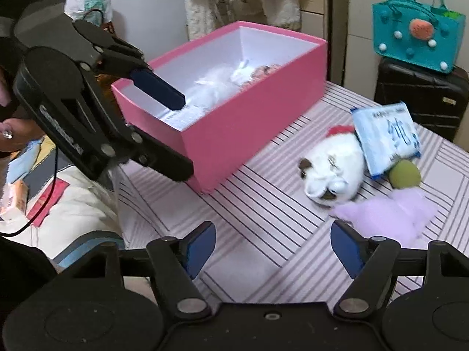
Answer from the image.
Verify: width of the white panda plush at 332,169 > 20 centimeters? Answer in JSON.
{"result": false}
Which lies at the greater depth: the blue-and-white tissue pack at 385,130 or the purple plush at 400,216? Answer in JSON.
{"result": "blue-and-white tissue pack"}
